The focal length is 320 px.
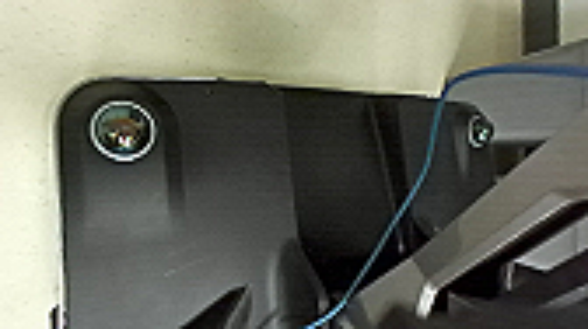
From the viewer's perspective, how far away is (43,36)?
0.489m

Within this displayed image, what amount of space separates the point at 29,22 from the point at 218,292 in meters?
0.500

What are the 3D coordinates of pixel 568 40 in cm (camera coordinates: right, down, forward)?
(90.8, -41.2, 104.7)

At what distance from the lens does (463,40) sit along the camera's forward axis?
1007 mm

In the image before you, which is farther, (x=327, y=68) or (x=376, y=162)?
(x=327, y=68)

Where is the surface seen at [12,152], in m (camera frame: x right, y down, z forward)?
(-0.417, -0.018, 0.470)

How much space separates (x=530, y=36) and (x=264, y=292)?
4.400ft

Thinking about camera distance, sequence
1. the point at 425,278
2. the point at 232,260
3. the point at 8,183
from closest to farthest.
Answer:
1. the point at 425,278
2. the point at 232,260
3. the point at 8,183

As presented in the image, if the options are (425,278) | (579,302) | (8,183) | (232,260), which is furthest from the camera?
(8,183)

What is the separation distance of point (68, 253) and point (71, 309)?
0.047 meters

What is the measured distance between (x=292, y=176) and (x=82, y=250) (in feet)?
0.754

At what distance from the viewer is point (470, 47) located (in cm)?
102.8

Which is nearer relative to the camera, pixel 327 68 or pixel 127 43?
pixel 127 43

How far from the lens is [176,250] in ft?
1.010

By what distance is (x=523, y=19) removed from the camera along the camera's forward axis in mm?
1175

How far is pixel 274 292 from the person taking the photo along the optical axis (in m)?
0.335

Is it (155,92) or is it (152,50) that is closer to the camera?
(155,92)

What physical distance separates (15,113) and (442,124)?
0.658 meters

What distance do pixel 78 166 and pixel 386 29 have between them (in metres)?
0.804

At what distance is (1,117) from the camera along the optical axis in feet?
1.524

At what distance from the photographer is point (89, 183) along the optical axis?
0.278m

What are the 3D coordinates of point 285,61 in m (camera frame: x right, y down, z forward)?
(-0.019, -0.227, 0.697)

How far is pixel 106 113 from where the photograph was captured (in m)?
0.279
